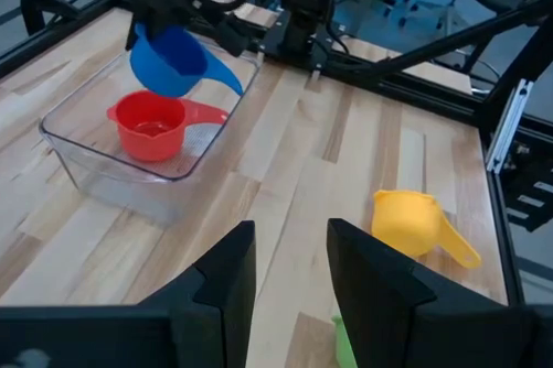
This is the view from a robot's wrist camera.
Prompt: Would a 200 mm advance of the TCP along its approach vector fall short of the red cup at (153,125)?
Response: Yes.

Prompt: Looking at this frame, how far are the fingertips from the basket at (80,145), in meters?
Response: Distance is 0.296 m.

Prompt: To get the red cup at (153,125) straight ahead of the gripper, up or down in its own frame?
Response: You'd move down.

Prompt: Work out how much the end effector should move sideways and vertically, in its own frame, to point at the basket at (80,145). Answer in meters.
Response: Move the gripper 0.181 m left and 0.036 m down.

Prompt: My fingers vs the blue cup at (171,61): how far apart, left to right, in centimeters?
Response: For the blue cup at (171,61): 9.8 cm left.

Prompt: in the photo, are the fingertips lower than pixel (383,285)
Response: No.

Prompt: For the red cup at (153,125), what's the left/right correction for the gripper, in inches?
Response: Close to 6.0 in left.

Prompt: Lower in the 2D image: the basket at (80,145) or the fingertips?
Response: In the 2D image, the fingertips appear lower than the basket at (80,145).

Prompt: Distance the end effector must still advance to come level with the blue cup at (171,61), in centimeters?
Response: 27.7 cm in the pointing direction.

